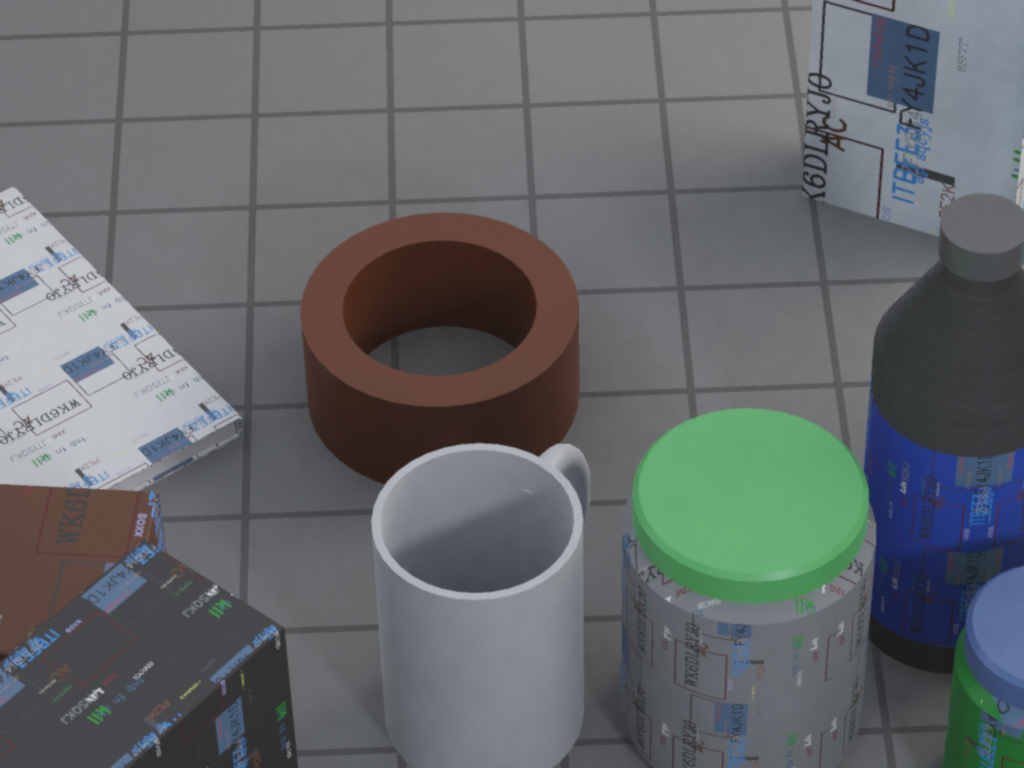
Q1. Distance of the jar at (746,594) from the lens?
A1. Looks like 119 centimetres.

Q2. I want to know how far the bottle at (948,434) is from the camera.
A2. I'd estimate 122 centimetres.

Q3. depth from camera for the mug at (489,645)
A3. 122 centimetres or so.

Q4. Estimate the distance from the camera to the surface at (93,703).
A4. Roughly 110 centimetres from the viewpoint.

